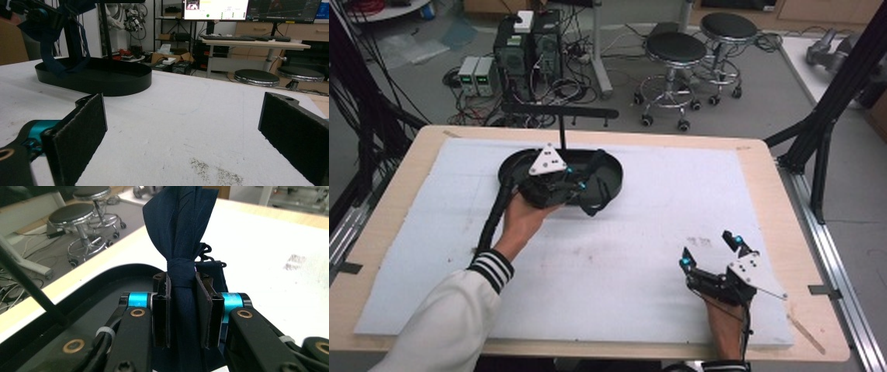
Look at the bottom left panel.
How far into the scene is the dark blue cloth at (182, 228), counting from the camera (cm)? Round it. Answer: roughly 9 cm
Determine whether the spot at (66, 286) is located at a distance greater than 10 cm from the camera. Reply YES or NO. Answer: YES
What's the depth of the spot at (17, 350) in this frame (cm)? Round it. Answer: roughly 22 cm
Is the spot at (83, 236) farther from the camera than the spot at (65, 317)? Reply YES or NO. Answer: YES
